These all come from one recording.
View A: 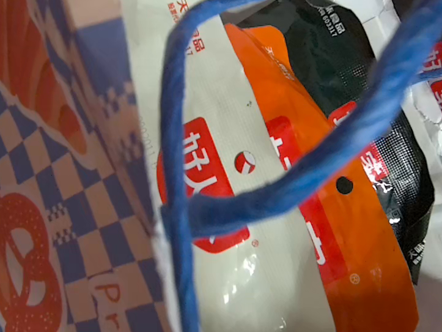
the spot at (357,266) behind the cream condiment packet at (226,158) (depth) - 3 cm.
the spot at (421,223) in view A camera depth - 24 cm.
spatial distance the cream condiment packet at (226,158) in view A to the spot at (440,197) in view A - 15 cm.
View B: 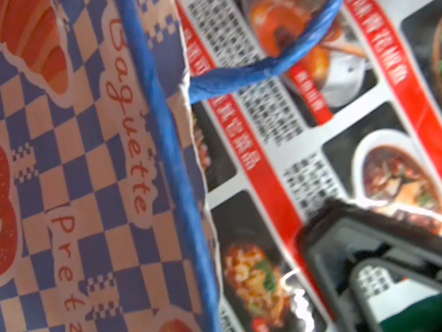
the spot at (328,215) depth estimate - 11 cm.
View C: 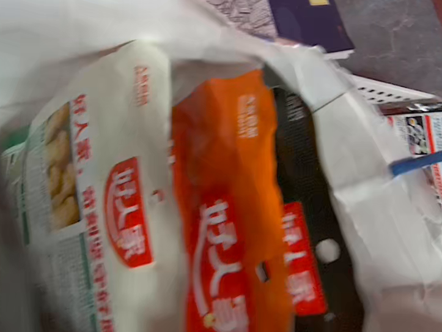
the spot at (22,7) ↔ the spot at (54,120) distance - 5 cm.
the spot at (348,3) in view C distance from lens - 64 cm.
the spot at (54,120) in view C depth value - 19 cm.
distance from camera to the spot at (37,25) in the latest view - 18 cm.
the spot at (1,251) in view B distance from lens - 14 cm.
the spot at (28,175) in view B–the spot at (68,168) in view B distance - 2 cm.
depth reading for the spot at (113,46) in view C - 20 cm.
